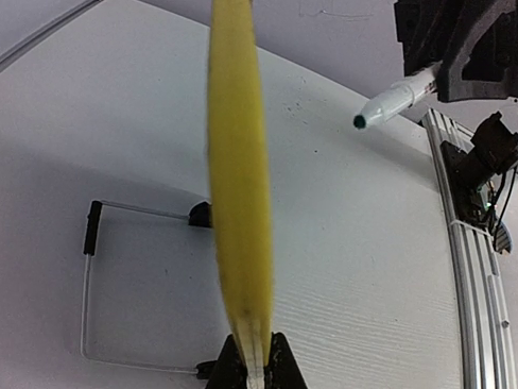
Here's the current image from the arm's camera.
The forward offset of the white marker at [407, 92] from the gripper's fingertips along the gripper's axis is 4.8cm.
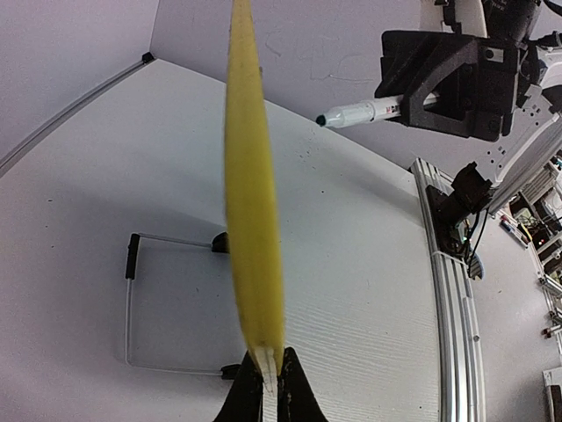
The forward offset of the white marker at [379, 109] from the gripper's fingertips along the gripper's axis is 6.0cm.
